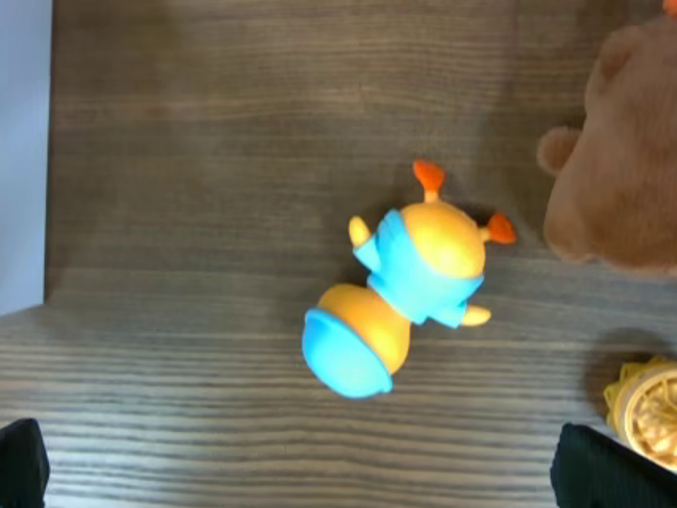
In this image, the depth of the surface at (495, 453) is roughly 28 centimeters.
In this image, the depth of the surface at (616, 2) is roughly 26 centimeters.
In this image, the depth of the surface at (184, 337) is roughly 29 centimeters.
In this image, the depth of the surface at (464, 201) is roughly 27 centimeters.
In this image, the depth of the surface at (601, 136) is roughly 22 centimeters.
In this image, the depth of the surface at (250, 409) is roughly 29 centimeters.
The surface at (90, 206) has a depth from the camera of 28 centimeters.
